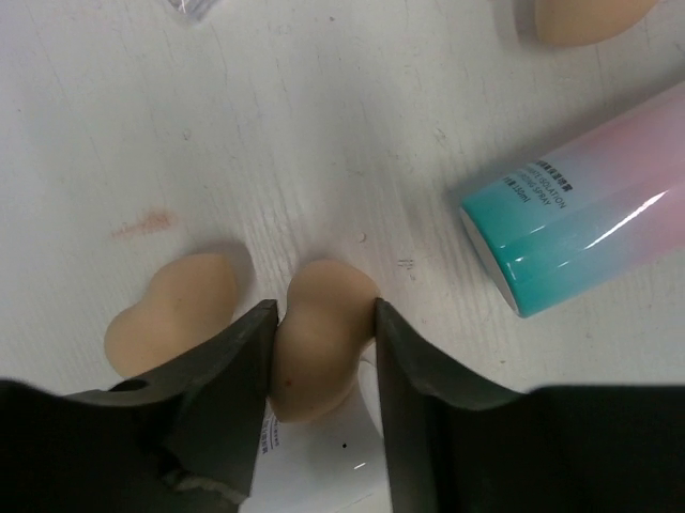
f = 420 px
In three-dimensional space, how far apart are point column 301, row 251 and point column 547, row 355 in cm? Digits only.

10.8

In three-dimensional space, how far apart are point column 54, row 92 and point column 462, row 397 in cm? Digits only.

18.7

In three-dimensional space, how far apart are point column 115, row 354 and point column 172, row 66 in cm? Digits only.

10.9

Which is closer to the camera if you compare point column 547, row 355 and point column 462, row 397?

point column 462, row 397

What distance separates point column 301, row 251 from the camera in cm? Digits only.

16.8

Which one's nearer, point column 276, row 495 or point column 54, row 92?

point column 276, row 495

